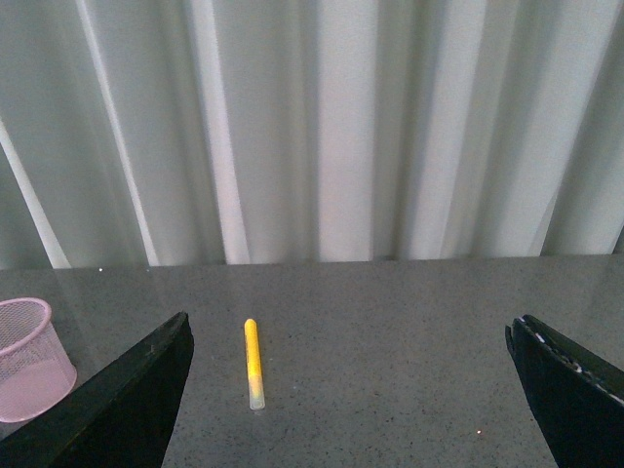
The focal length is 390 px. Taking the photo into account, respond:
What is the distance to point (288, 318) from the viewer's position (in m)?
0.541

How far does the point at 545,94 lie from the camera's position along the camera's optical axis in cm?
55.6

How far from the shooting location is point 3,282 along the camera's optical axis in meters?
0.629

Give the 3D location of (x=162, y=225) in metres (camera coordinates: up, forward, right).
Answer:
(0.021, 0.633, -0.245)

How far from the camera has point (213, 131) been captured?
0.555 meters

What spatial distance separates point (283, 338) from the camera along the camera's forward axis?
0.505m

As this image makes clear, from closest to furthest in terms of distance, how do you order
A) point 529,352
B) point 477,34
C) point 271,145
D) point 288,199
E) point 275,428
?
point 529,352, point 275,428, point 477,34, point 271,145, point 288,199

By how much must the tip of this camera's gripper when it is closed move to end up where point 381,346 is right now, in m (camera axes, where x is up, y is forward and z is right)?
(-0.114, 0.389, 0.079)

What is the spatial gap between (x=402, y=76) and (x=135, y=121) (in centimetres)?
38.6

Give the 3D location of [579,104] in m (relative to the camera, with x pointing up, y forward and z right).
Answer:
(0.189, 0.543, 0.378)

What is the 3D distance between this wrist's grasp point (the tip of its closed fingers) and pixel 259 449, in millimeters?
329

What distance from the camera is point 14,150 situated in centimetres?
53.6

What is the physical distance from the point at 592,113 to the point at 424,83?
275 mm

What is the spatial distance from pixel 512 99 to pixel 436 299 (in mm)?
323

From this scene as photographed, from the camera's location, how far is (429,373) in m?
0.450

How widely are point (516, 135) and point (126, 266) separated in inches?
26.88

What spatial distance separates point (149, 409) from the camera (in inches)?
3.15

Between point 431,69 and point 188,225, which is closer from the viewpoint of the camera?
point 431,69

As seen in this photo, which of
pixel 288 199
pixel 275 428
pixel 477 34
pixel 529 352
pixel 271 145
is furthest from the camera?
pixel 288 199

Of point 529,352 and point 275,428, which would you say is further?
point 275,428

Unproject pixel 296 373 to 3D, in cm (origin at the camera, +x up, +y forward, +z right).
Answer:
(-15.8, 45.2, -1.8)

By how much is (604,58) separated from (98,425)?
26.99 inches

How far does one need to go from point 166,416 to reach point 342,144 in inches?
20.93

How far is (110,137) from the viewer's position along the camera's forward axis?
559 mm

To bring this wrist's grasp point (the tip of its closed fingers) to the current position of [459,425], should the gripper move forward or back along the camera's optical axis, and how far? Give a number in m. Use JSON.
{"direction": "forward", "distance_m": 0.290}

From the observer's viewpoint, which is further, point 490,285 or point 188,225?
point 188,225

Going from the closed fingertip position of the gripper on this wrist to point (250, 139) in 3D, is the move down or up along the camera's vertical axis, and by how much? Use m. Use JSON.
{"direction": "up", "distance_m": 0.166}
